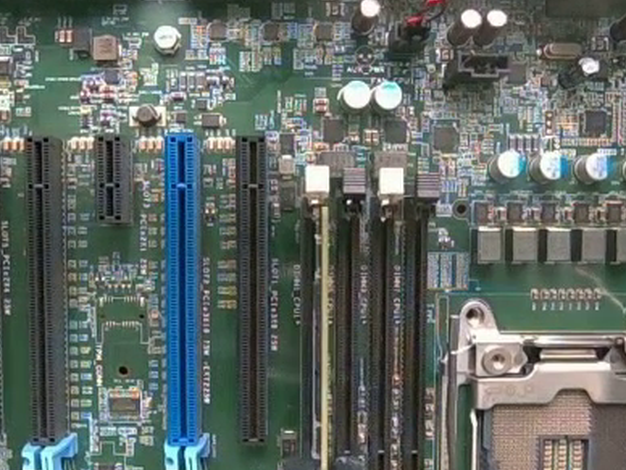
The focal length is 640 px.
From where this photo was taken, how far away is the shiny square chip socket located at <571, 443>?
about 195 mm
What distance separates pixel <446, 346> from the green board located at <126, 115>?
about 119 mm
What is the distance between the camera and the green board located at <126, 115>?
about 190 mm
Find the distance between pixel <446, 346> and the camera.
about 195 mm
